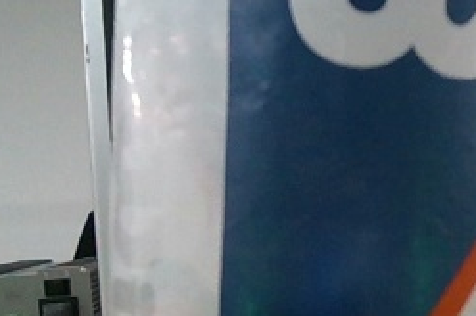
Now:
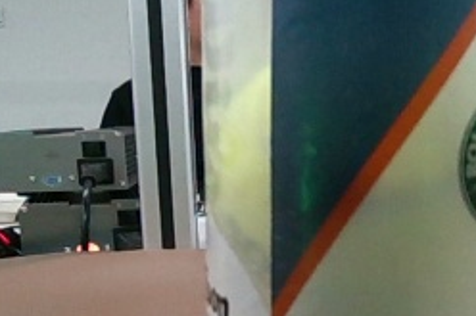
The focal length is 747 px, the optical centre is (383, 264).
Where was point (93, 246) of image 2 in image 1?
out of view
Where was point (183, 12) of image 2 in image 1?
hidden
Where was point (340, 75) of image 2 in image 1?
[315, 289]
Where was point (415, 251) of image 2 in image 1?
out of view
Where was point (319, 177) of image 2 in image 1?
out of view
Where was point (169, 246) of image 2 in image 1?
out of view
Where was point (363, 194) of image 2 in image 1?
out of view
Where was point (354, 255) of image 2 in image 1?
out of view
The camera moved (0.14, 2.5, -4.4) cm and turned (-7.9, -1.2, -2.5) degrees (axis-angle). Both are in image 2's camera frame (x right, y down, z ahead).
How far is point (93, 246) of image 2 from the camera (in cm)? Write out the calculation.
Match in image 1: out of view, so can't triangulate
Estimated depth ≈ 66.2 cm
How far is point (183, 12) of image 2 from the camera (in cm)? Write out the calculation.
Match in image 1: hidden, so can't triangulate
Estimated depth ≈ 54.6 cm
